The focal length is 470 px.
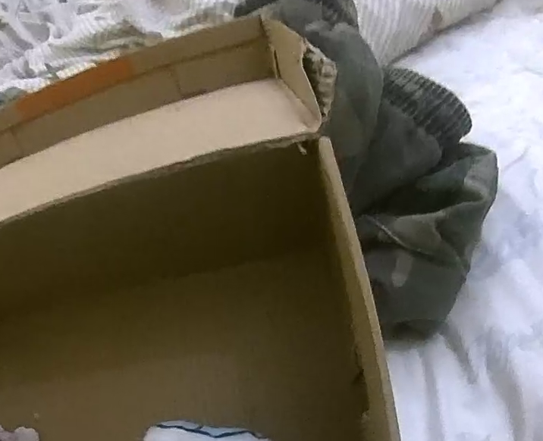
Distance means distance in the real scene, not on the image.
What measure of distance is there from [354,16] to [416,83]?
0.186ft

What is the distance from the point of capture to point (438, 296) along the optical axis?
10.14 inches

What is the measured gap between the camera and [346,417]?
0.223 metres

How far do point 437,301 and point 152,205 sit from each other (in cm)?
16.7

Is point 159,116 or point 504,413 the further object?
point 159,116

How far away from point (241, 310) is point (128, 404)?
3.33 inches

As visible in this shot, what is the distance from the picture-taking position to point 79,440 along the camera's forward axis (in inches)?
9.09

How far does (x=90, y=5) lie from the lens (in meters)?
0.601

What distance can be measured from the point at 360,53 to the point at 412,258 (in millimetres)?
119

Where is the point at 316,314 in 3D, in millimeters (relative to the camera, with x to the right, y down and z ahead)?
(25, 50, 252)

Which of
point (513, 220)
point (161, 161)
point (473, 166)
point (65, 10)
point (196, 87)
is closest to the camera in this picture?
point (161, 161)

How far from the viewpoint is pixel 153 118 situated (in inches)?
11.62

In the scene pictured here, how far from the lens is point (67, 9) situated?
0.726 m

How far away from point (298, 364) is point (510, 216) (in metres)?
0.196

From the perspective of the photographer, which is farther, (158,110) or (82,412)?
(158,110)

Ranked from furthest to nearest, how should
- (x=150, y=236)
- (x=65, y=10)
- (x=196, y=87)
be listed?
(x=65, y=10) → (x=196, y=87) → (x=150, y=236)

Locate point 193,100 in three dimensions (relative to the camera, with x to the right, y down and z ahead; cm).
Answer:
(-5.1, -8.7, 32.4)

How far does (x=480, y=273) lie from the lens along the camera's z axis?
284mm

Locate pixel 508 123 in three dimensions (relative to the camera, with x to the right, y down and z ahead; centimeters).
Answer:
(21.9, -10.2, 38.6)

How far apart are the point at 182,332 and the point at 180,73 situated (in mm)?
192

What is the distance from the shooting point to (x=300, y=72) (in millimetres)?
211

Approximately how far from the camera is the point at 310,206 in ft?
0.735

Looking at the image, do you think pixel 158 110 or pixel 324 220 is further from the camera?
pixel 158 110
